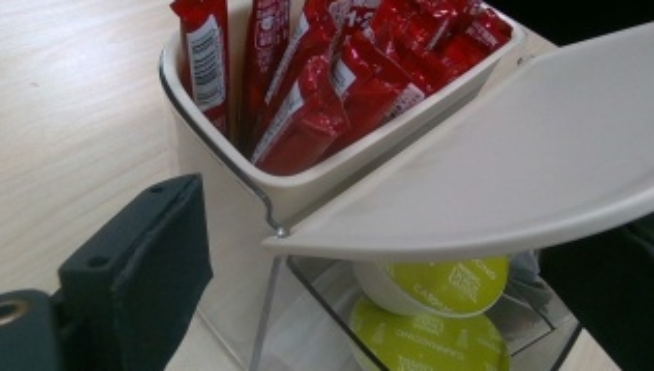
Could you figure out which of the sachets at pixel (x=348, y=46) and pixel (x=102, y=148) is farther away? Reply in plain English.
From the camera's viewpoint, the farther of the sachets at pixel (x=348, y=46) and pixel (x=102, y=148) is pixel (x=102, y=148).

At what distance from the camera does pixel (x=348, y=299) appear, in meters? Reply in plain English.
Looking through the camera, pixel (x=348, y=299) is about 0.168 meters away.

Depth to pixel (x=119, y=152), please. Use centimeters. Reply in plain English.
Pixel (x=119, y=152) is at a depth of 27.6 centimeters.

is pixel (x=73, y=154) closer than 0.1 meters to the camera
No.

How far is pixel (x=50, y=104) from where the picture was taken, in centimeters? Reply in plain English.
Seen from the camera, pixel (x=50, y=104) lies at a depth of 28.7 centimeters.

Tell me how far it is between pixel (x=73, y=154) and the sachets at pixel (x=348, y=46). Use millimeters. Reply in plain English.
The estimated distance from the sachets at pixel (x=348, y=46) to pixel (x=73, y=154) is 204 millimeters.

